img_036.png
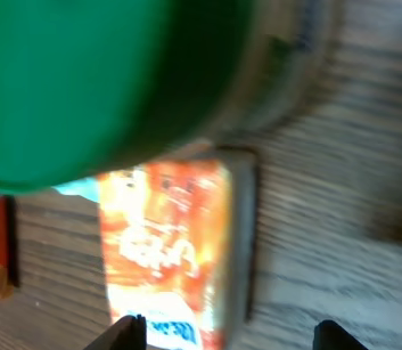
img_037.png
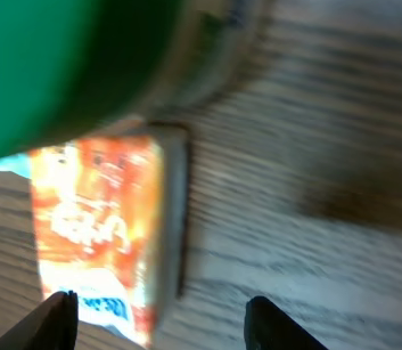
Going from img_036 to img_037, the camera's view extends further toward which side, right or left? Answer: right
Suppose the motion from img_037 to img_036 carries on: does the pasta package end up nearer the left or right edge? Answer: right
